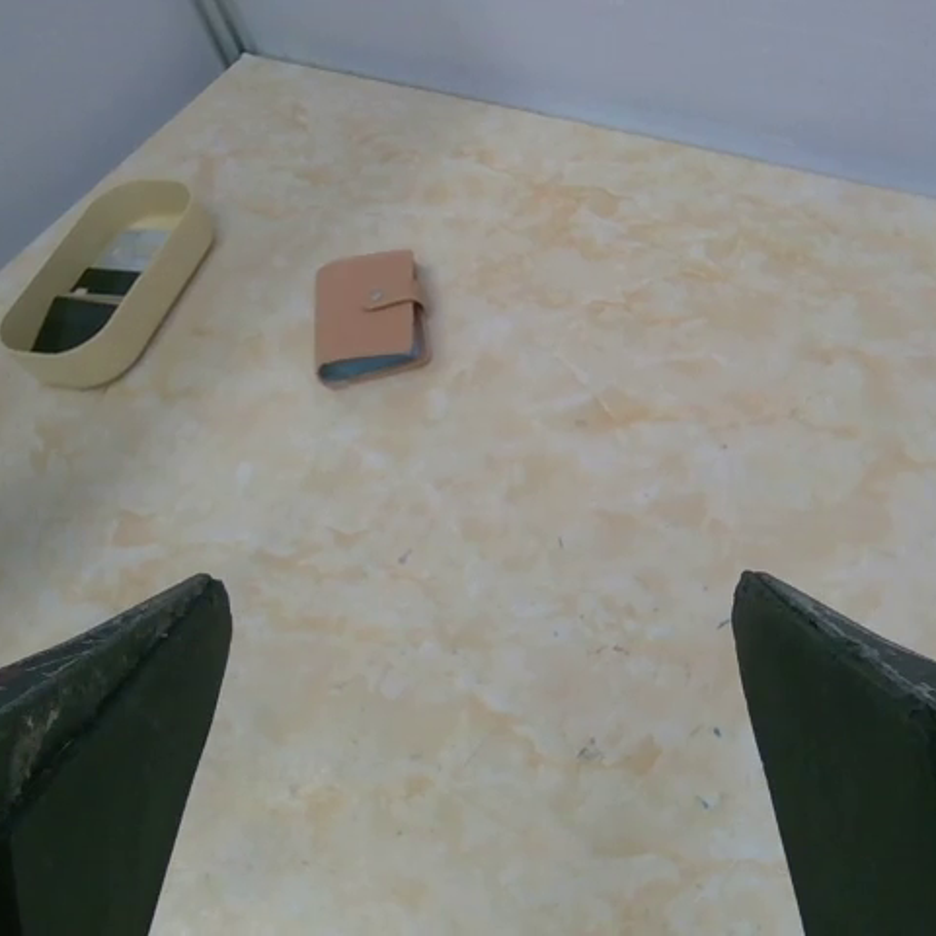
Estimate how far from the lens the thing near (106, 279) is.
67.7 centimeters
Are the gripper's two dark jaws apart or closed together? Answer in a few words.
Apart, wide open
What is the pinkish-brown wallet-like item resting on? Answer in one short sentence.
It is resting on a cream and tan marbled surface.
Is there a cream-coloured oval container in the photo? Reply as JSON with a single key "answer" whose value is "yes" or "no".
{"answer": "yes"}
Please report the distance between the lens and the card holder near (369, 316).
56.9 centimeters
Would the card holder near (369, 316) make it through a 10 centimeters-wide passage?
yes
